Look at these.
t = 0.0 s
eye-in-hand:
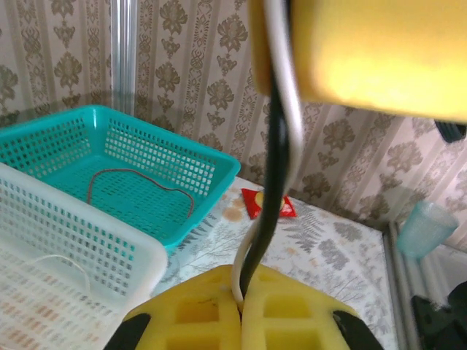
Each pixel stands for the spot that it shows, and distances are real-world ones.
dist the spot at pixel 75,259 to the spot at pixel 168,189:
232 mm
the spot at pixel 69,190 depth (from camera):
508 mm
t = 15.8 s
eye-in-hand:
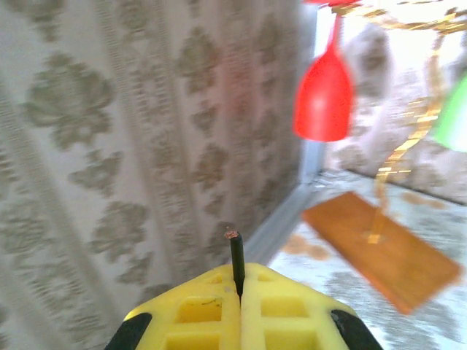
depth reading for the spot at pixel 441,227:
475 mm
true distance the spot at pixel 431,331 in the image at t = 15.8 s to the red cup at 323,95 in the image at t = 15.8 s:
317 mm
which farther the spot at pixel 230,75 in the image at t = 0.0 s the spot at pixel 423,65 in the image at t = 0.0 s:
The spot at pixel 230,75 in the image at t = 0.0 s
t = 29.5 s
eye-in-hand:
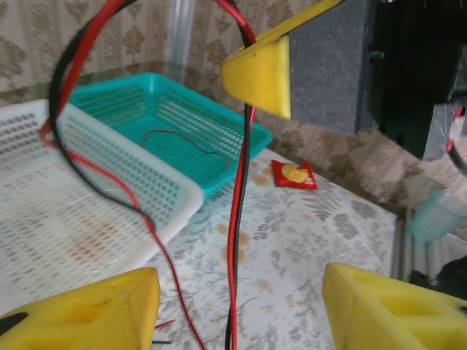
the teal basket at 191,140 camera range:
679 mm
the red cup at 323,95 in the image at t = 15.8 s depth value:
363 mm
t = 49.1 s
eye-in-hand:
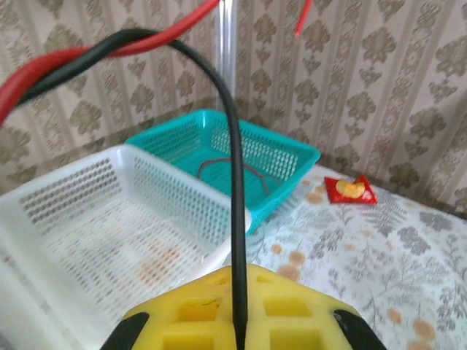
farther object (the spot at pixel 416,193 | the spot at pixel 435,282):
The spot at pixel 416,193
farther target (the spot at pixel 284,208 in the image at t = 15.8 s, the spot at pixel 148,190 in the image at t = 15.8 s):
The spot at pixel 284,208 in the image at t = 15.8 s
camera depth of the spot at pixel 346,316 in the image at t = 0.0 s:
61 mm
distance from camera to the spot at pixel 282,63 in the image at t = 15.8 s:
445 mm
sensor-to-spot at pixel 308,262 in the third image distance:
494 mm
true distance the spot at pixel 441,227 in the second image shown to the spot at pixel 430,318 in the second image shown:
185 mm
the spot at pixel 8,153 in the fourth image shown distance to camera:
485 mm
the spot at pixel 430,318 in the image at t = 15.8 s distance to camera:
352 mm
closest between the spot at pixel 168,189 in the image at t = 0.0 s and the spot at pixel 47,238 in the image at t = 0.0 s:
The spot at pixel 47,238 in the image at t = 0.0 s
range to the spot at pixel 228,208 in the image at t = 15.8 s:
445 mm
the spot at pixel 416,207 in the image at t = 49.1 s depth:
616 mm
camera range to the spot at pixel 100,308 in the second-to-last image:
70 mm
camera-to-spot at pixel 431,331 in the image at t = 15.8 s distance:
340 mm
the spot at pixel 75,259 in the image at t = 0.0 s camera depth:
362 mm
